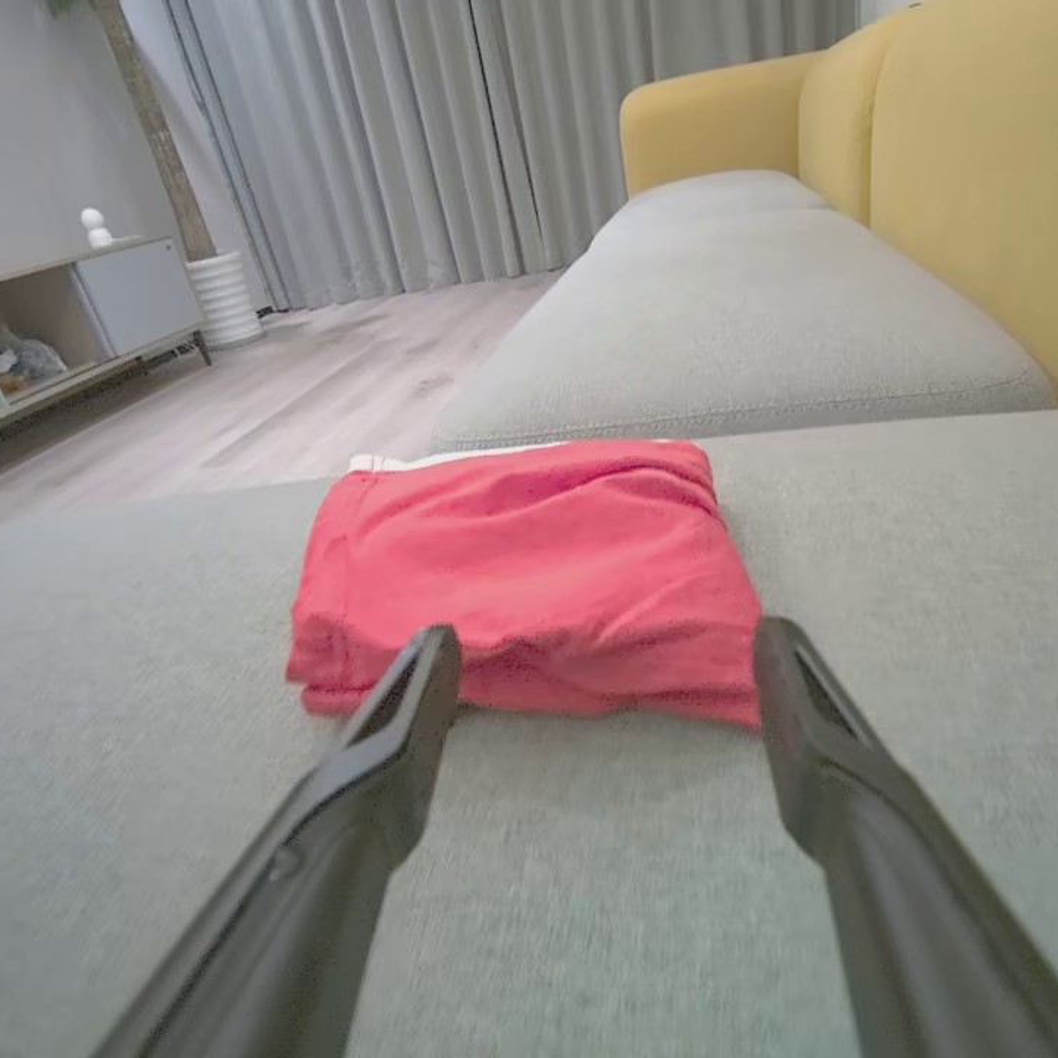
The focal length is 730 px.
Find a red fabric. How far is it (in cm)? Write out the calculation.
Location: (553, 548)
Edges: (303, 571), (751, 585)
Span in the image = sqrt((751 - 303)^2 + (585 - 571)^2) = 448 px
Actual span: about 16.5 cm
Distance = focal length * actual span / span in the image = 730 * 16.5 / 448 = 26.9 cm
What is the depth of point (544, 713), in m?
0.240
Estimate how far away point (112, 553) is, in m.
0.430
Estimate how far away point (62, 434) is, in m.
2.336
